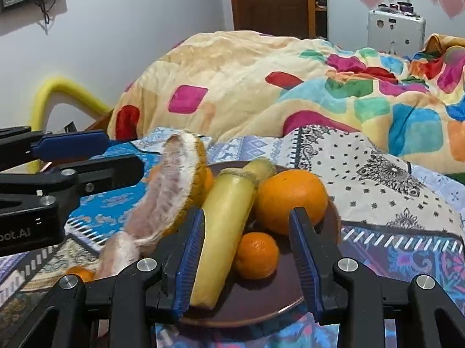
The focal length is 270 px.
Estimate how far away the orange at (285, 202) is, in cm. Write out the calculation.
Physical size ≈ 6.2 cm
Edges: (255, 214), (324, 188)
Apparent size = √((324 − 255)² + (214 − 188)²) = 74 px
Depth = focal length × physical size ÷ apparent size = 270 × 6.2 ÷ 74 = 22.6 cm
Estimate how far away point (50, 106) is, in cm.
103.2
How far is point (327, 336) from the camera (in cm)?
14.8
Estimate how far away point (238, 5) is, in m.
2.457
